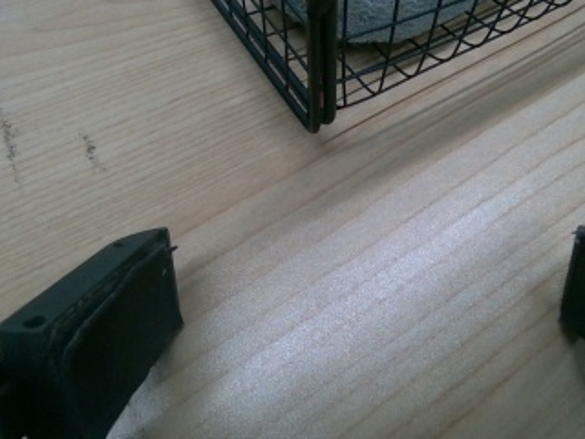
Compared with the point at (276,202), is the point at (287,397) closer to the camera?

yes

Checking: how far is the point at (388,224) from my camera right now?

10.8 centimetres

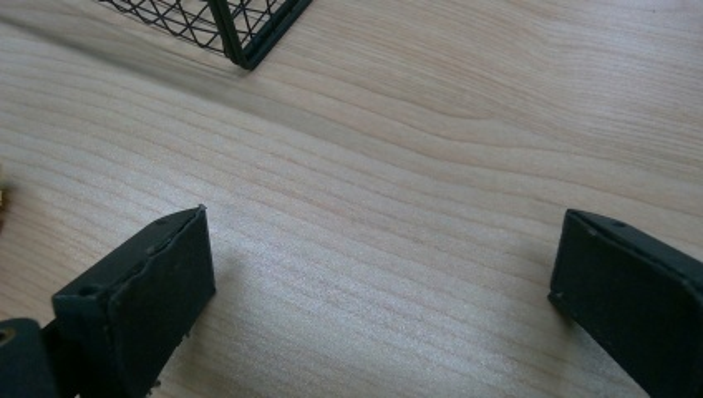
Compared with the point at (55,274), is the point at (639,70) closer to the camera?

no

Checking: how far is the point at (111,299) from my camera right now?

5.4 centimetres

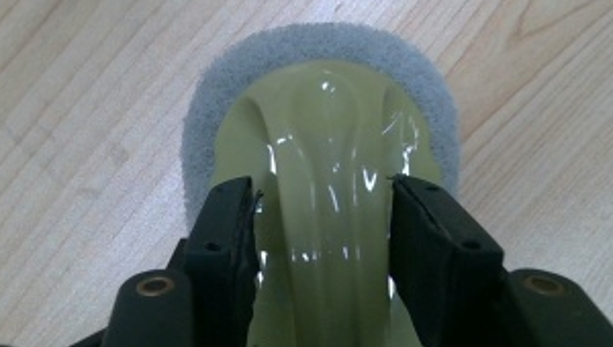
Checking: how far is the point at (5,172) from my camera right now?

14.6 centimetres

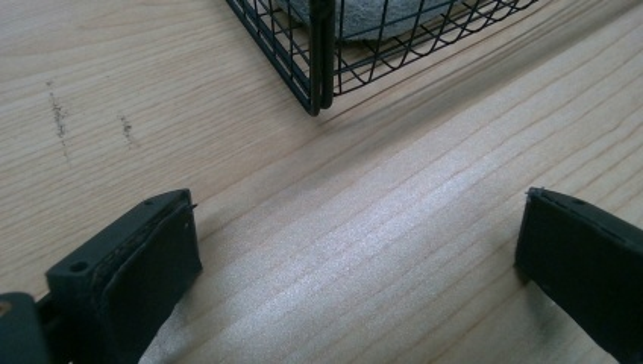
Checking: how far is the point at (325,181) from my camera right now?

11.0 centimetres

